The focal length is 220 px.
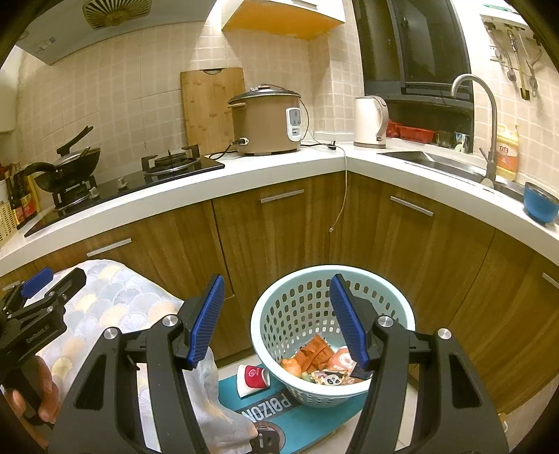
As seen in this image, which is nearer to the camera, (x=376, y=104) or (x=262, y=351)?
(x=262, y=351)

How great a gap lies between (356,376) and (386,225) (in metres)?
0.45

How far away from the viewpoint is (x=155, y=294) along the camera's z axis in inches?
12.10

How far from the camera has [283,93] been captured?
24.43 inches

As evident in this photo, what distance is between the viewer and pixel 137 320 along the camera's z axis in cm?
25.2

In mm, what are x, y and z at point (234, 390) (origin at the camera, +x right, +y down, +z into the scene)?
(-106, 392, 401)

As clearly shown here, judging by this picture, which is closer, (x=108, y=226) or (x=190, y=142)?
(x=108, y=226)

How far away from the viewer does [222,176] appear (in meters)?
0.50

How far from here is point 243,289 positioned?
0.68 meters

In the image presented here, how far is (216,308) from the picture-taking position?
103 mm

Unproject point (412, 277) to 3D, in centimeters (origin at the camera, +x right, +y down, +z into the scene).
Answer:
(40.4, 15.1, 54.8)

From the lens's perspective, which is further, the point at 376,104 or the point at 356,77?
the point at 356,77

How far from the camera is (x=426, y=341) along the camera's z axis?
65mm

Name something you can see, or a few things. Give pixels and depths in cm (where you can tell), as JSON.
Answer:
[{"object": "wooden cabinets", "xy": [279, 226], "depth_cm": 65.4}, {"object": "teal mat", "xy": [279, 416]}]

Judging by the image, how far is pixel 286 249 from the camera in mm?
706

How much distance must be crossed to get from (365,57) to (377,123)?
0.72 meters

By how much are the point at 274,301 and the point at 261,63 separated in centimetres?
114.7

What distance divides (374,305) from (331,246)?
0.43 meters
